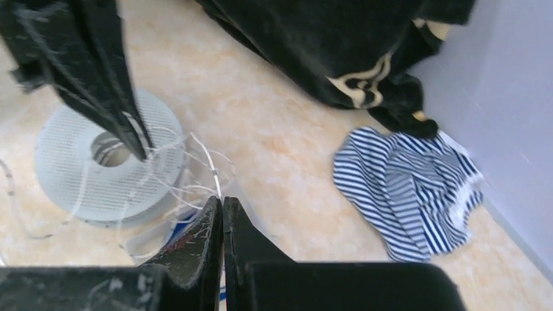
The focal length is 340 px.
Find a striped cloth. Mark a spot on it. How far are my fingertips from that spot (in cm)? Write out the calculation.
Where the fingertips would meet: pixel (225, 202), depth ≈ 14.9 cm
Striped cloth: pixel (406, 177), depth ≈ 52.6 cm
Forward = object depth - fingertip depth = 52.6 - 14.9 = 37.7 cm
Right of the fingertips ≈ 27.2 cm
Down from the fingertips ≈ 1.3 cm
Total distance = sqrt(forward^2 + right^2 + down^2) = sqrt(37.7^2 + 27.2^2 + 1.3^2) = 46.5 cm
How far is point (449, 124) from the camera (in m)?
0.603
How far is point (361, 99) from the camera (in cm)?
53.8
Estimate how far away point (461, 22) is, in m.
0.428
